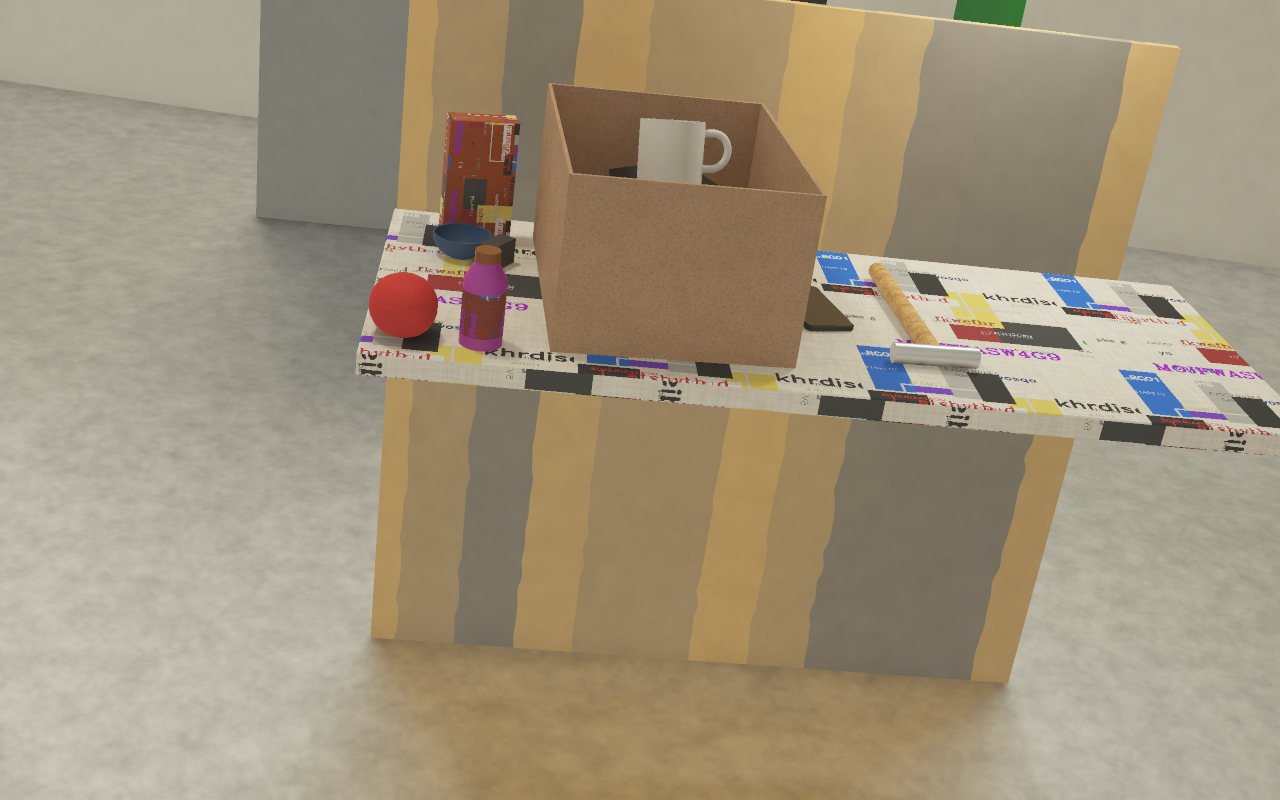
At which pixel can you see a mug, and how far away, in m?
(676, 150), 1.986 m

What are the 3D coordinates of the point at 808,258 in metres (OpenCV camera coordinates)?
(0.198, -0.166, 1.844)

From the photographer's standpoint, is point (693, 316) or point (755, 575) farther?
point (755, 575)

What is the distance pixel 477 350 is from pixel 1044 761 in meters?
1.450

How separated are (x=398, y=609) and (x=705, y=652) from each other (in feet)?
1.852

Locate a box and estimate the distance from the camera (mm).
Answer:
(479, 170), 2109 mm

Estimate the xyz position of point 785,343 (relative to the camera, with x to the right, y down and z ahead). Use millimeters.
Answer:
(175, -68, 1889)

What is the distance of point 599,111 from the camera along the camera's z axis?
214.3cm

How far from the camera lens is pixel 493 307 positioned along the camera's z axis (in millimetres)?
1814

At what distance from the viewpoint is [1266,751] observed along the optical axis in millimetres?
2851

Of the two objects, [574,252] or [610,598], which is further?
[610,598]

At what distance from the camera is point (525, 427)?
265.8 centimetres

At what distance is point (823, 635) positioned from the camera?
9.438 ft

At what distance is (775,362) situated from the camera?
6.229 feet

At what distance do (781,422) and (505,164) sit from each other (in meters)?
0.792

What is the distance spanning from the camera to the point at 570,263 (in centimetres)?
181.3

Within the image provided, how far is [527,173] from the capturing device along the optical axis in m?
2.465

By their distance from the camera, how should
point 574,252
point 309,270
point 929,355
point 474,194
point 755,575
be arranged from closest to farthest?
point 574,252 < point 929,355 < point 474,194 < point 755,575 < point 309,270

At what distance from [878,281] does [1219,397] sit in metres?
0.474
